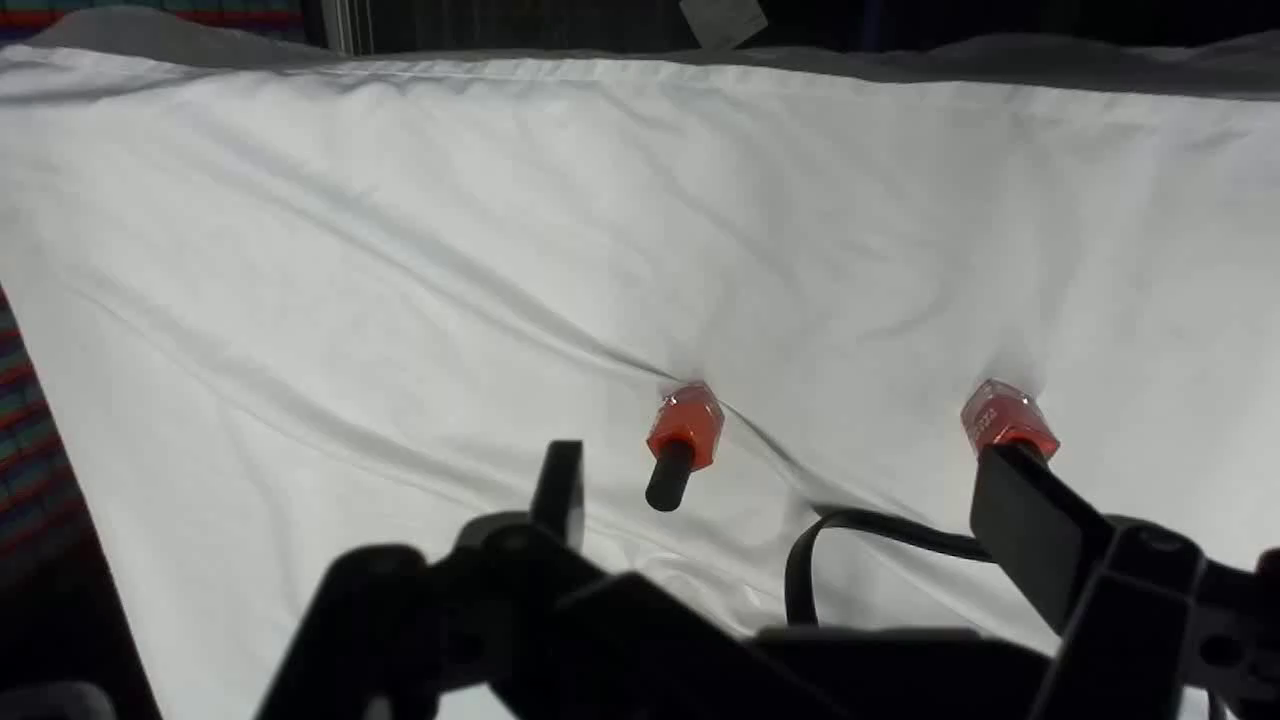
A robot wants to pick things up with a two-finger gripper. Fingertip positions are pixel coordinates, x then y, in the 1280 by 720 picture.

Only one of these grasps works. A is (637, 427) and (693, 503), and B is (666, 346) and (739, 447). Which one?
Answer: A

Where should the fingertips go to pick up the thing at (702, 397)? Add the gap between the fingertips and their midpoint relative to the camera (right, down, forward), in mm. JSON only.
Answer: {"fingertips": [[639, 441], [715, 464]], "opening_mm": 40, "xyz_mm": [17, 44, 366]}

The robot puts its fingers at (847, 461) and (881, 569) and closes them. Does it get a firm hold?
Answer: No

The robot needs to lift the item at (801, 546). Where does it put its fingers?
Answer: [[763, 539], [861, 538]]

